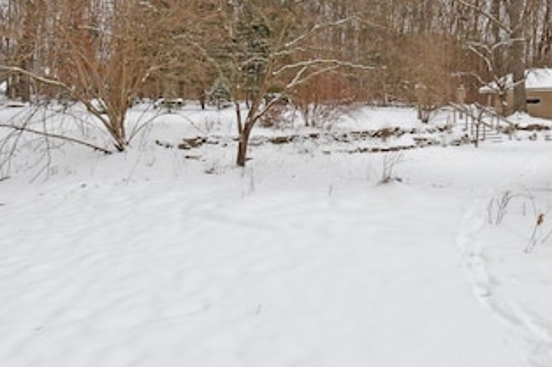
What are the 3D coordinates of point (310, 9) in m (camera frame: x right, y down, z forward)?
(0.73, -3.66, 10.42)

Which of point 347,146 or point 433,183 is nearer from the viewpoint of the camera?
point 433,183

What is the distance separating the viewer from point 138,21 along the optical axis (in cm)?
842

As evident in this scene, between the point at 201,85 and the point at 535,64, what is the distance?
76.2ft

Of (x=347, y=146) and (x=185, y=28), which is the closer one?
(x=185, y=28)

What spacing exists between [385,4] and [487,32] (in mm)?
11657

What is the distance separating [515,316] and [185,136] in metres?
10.00

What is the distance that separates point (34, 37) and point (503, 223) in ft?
24.6

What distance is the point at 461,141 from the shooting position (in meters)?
14.5

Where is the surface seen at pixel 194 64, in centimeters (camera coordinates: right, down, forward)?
(-140, -213, 917)

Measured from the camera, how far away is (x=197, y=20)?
8.46 m

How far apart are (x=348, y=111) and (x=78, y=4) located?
9.69 metres

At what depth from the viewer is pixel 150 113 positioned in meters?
14.5

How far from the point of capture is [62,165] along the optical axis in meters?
8.98

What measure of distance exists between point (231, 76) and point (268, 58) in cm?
146

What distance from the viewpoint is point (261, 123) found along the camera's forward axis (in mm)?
14613

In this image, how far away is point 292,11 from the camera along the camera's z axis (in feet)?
25.8

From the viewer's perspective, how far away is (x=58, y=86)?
9044 millimetres

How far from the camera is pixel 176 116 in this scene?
1439cm

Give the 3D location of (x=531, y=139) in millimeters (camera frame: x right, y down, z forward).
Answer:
(8159, -1384, 15258)
